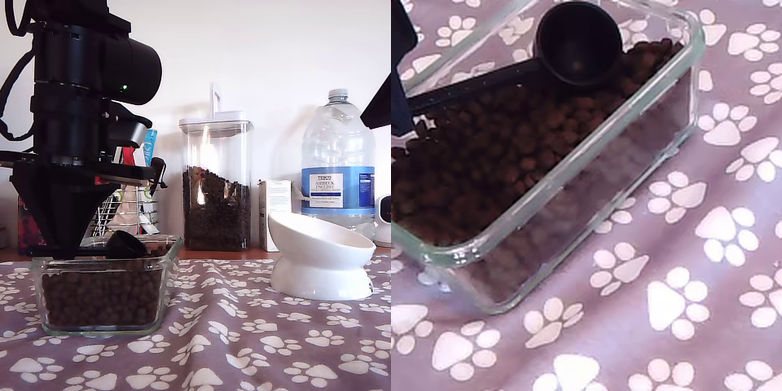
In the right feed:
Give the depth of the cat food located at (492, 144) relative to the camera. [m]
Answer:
0.383
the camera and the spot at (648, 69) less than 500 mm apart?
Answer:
yes
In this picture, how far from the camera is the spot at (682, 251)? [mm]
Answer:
350
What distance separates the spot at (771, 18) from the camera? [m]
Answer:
0.464
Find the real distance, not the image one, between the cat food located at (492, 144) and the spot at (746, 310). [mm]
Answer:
156
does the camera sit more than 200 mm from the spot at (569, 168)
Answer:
yes
